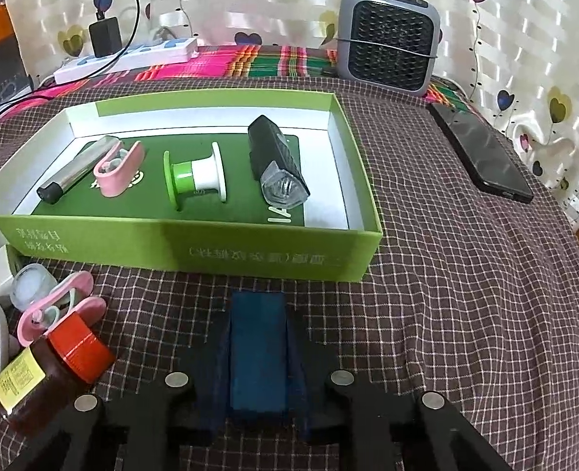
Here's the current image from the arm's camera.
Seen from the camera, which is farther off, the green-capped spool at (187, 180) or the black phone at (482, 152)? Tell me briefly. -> The black phone, it's more distant.
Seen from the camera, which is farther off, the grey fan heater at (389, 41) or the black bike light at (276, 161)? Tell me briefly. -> The grey fan heater, it's more distant.
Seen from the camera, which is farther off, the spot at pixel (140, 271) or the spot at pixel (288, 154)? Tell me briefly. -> The spot at pixel (288, 154), it's more distant.
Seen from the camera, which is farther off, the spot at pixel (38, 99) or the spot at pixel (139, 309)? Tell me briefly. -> The spot at pixel (38, 99), it's more distant.
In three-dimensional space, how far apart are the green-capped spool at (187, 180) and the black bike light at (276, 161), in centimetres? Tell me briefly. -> My estimate is 4.8 centimeters.
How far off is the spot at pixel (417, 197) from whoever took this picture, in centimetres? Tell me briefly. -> 19.6 centimeters from the camera.
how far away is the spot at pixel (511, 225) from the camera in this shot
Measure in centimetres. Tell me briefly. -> The camera is 18.6 centimeters from the spot at pixel (511, 225).
